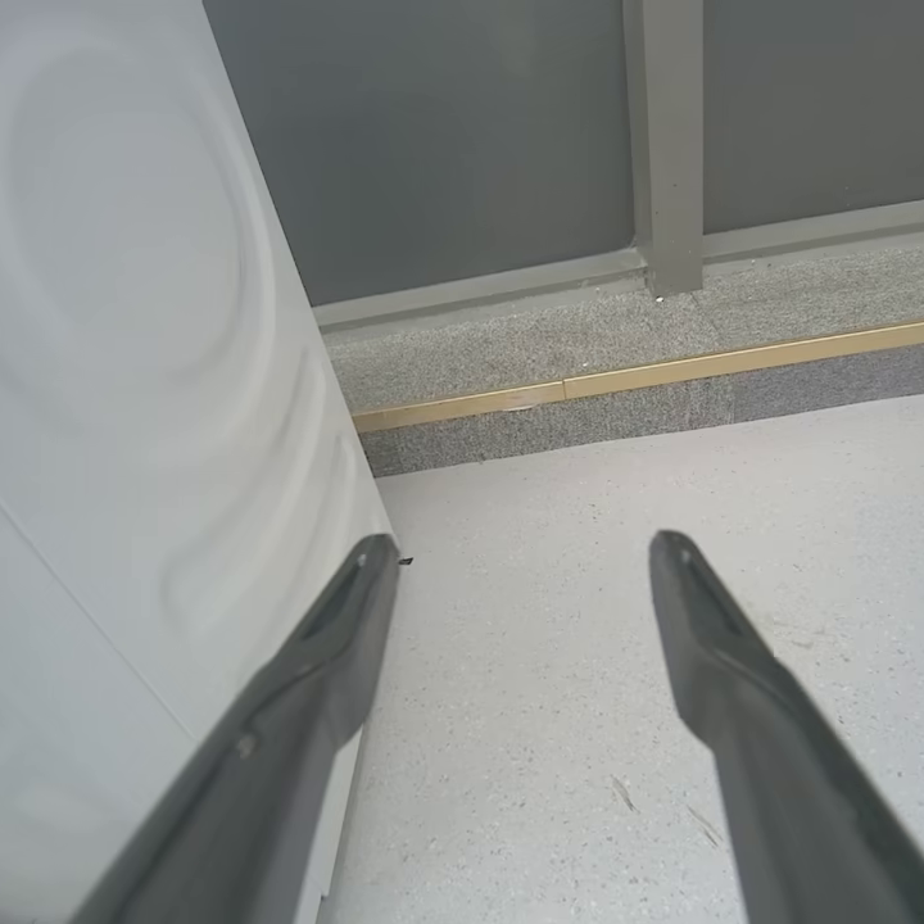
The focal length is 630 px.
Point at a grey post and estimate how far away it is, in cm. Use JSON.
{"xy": [666, 66], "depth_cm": 82.0}
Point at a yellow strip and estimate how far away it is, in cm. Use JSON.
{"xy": [393, 415], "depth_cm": 91.9}
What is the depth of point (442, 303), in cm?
105.3
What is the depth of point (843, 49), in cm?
90.3
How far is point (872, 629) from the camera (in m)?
0.61
